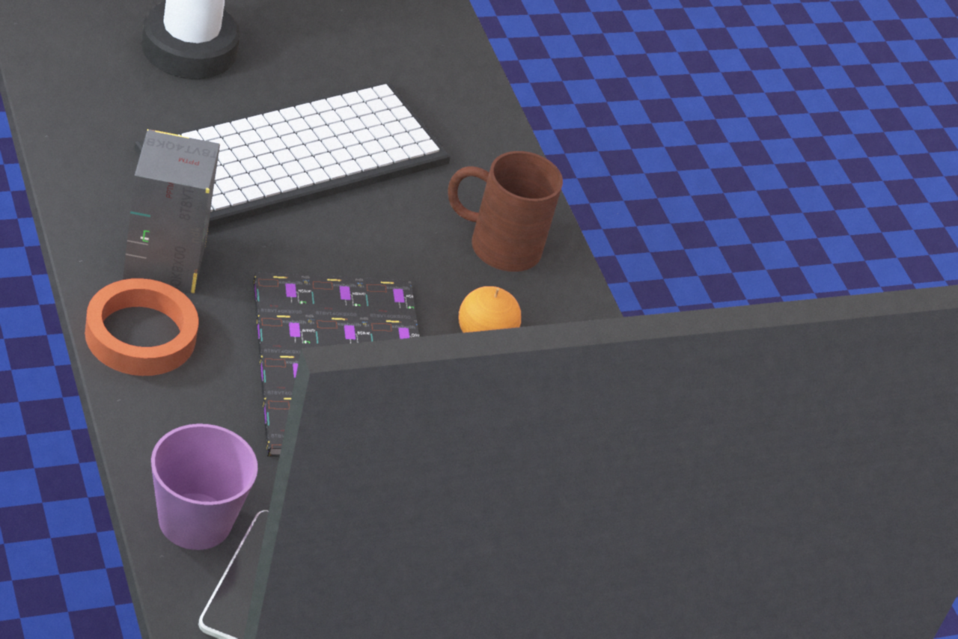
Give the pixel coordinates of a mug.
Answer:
[511,209]

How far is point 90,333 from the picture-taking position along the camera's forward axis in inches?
79.94

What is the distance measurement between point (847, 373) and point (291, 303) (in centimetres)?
79.9

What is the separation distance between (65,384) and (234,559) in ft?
3.761

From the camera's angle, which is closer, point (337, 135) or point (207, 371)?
point (207, 371)

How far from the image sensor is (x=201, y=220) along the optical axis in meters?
2.054

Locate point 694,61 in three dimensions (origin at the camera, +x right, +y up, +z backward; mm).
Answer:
(366, 439, -3768)

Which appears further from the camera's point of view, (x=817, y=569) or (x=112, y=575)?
(x=112, y=575)

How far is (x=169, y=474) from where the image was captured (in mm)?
1912

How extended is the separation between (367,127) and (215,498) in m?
0.534

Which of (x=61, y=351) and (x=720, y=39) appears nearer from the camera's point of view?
(x=61, y=351)

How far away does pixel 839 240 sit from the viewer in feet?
11.510

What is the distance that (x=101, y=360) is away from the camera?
2034 millimetres

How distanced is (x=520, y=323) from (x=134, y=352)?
0.374 metres

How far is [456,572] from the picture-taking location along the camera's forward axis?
4.821ft

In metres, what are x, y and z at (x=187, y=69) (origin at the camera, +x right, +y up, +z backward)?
(-0.307, 0.263, -2.329)

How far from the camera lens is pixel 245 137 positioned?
226.9 cm

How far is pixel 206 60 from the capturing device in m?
2.326
